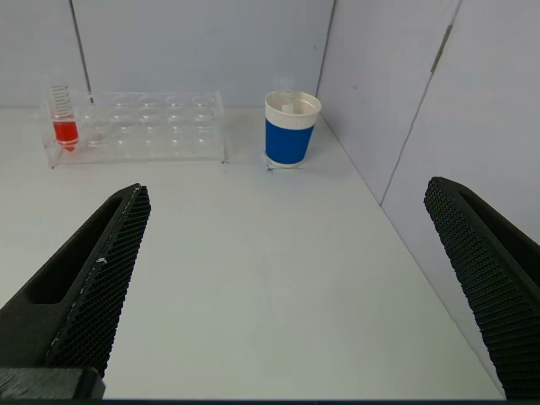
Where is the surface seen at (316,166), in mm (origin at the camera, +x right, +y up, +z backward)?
(69, 53, -547)

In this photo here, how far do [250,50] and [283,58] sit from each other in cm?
5.9

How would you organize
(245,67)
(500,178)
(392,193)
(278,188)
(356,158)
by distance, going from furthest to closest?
(245,67), (356,158), (278,188), (392,193), (500,178)

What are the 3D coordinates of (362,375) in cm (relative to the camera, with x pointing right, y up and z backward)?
(7.9, -14.8, -31.2)

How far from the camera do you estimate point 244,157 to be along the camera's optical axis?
54.2 cm

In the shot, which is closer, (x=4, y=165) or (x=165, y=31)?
(x=4, y=165)

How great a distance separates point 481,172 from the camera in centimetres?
32.2

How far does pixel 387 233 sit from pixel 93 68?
0.511 meters

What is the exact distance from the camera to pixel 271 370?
0.306m

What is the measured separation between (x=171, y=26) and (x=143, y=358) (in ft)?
1.577

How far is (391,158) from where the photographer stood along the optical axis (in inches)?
18.14

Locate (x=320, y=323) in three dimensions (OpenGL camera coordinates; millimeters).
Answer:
(48, -114, -347)

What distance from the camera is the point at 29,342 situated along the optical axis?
6.6 centimetres

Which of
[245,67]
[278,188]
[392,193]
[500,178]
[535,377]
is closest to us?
[535,377]

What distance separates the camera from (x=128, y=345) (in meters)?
0.307

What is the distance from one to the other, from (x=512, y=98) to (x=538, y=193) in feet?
0.252

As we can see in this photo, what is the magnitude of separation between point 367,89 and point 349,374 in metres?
0.366

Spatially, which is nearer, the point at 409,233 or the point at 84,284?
the point at 84,284

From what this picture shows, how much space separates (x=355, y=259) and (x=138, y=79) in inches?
17.90

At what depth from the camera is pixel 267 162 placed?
1.761 ft

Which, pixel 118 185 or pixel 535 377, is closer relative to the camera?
pixel 535 377

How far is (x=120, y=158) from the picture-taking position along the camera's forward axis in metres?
0.499

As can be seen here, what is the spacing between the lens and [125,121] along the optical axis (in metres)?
0.551
